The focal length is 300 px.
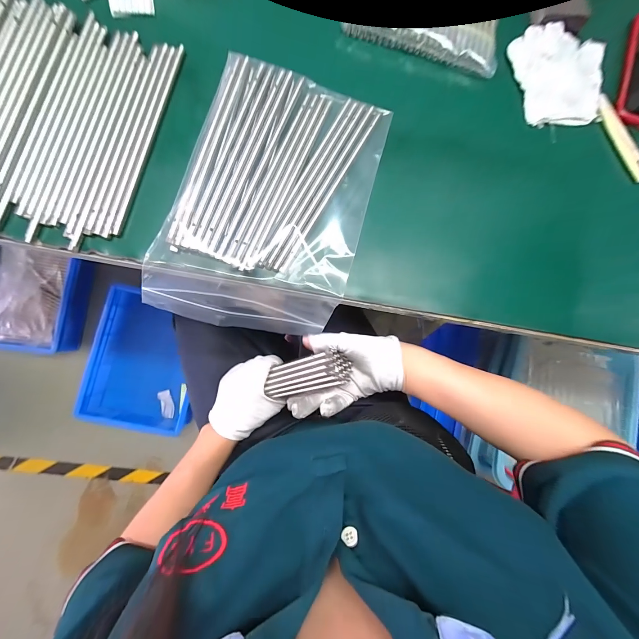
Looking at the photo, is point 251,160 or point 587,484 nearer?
point 587,484

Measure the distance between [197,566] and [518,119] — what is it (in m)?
0.556

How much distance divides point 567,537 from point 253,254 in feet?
1.116

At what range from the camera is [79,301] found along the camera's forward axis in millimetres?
930

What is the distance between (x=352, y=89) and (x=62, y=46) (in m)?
0.387

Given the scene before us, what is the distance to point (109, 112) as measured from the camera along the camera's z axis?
0.308m

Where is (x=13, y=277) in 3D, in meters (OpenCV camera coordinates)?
(-0.890, -0.122, 0.860)

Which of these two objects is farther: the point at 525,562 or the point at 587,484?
the point at 587,484

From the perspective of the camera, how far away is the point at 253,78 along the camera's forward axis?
32.2cm

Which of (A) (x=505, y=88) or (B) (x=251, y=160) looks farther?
(A) (x=505, y=88)

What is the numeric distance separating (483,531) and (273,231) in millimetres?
293

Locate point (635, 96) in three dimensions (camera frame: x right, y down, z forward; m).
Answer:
(0.507, -0.358, 0.475)

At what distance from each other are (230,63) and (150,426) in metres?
0.981

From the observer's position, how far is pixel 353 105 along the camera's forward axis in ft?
1.108

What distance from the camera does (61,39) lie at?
0.989ft

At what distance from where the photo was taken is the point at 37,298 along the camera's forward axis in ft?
2.848

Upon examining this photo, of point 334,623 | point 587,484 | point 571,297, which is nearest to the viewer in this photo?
point 334,623

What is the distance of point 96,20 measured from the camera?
313mm

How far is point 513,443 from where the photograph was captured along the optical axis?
0.289 meters

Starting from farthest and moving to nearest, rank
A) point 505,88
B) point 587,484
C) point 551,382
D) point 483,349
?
point 483,349 → point 551,382 → point 505,88 → point 587,484

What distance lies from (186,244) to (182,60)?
0.697 feet

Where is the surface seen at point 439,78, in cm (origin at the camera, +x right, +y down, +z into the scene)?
(15.2, -30.6, 37.6)

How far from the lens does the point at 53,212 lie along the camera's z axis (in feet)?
0.962
